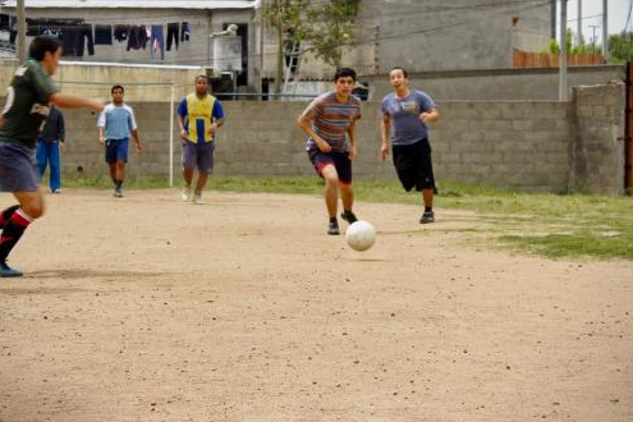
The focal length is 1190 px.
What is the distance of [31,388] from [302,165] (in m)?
22.0

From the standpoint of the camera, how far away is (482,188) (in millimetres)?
25363

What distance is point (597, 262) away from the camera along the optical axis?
11142mm

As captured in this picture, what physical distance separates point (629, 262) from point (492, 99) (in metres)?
34.1

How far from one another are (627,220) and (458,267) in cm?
649

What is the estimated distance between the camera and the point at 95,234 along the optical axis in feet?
45.7

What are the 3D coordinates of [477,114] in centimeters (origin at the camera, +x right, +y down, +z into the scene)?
(352, -211, 2598)

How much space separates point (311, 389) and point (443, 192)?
1849 centimetres

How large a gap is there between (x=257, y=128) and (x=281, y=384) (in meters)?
22.0

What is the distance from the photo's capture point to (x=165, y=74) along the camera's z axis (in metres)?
44.8

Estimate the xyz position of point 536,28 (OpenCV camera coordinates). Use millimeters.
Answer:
(13142, -10889, 70873)

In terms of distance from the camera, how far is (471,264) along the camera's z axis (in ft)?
36.1

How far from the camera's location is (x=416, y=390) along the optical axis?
5779 mm

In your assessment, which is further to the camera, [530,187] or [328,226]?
[530,187]

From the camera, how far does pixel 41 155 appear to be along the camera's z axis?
22.1 m

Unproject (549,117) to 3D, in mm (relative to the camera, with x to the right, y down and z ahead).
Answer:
(5020, -2028, 25641)

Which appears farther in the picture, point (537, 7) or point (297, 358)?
point (537, 7)

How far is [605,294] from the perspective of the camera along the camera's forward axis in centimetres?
903

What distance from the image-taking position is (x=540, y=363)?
21.1 feet

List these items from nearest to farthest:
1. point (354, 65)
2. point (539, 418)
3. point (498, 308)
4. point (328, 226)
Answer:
point (539, 418) → point (498, 308) → point (328, 226) → point (354, 65)

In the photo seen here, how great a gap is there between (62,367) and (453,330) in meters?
2.54

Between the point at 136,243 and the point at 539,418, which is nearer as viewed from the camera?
the point at 539,418

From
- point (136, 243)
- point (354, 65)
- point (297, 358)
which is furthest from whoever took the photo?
point (354, 65)
